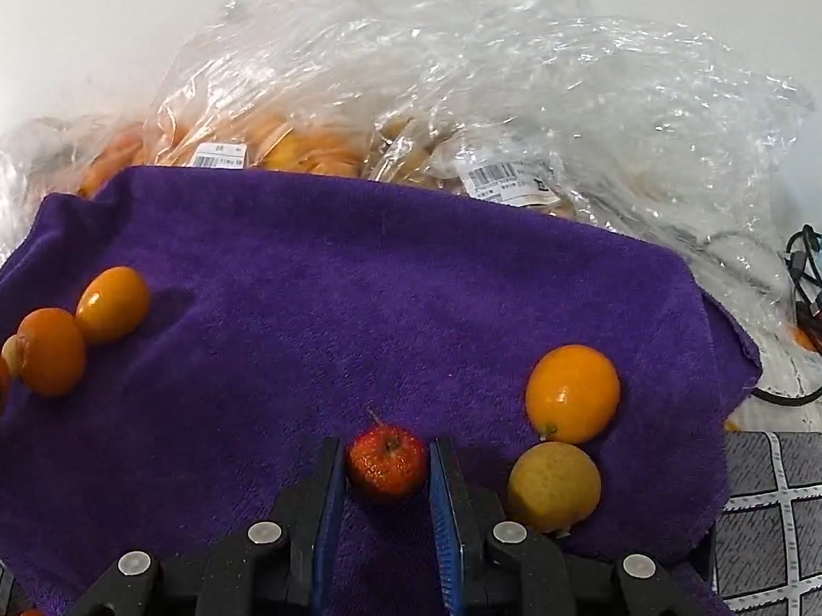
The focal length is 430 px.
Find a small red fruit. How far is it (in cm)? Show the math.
Pixel: (385, 465)
Opposite edges: (387, 424), (387, 500)
Size in pixels = 500 - 424 = 76 px
True size ≈ 2.1 cm
Distance = focal length × true size / size in pixels = 430 × 2.1 / 76 = 11.9 cm
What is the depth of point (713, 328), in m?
0.146
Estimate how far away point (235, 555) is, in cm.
6.9
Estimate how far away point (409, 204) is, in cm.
18.7
